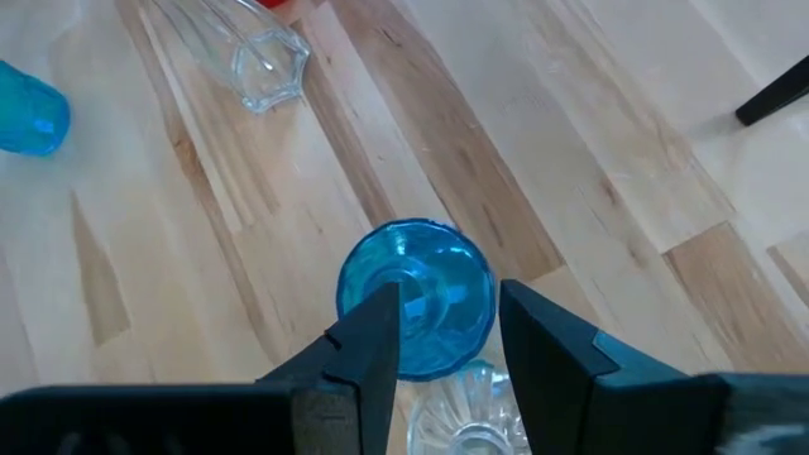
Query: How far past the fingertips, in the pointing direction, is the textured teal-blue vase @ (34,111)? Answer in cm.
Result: 20.5 cm
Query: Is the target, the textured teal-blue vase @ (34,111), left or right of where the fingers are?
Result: left
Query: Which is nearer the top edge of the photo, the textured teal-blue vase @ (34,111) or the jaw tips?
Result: the textured teal-blue vase @ (34,111)
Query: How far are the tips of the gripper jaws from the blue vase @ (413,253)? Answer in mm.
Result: 51 mm
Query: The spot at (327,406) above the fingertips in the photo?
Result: no
